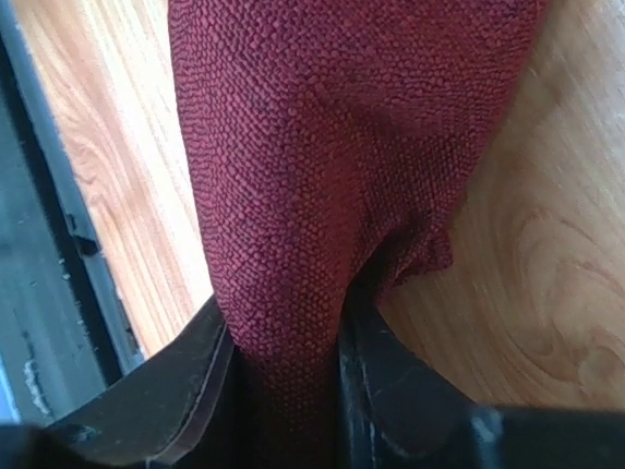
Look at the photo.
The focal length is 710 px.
the cloth located at (352, 38) or the spot at pixel (158, 304) in front - The cloth located at (352, 38)
d_depth(the spot at pixel (573, 382), the spot at pixel (265, 35)) - 2.5 centimetres
true distance the spot at pixel (158, 304) to the cloth located at (352, 38) - 15.5 centimetres
camera-to-spot at pixel (545, 284) distance - 12.5 centimetres
the spot at pixel (89, 307) depth - 29.3 centimetres
more distant: the spot at pixel (275, 87) or the spot at pixel (166, 464) - The spot at pixel (275, 87)
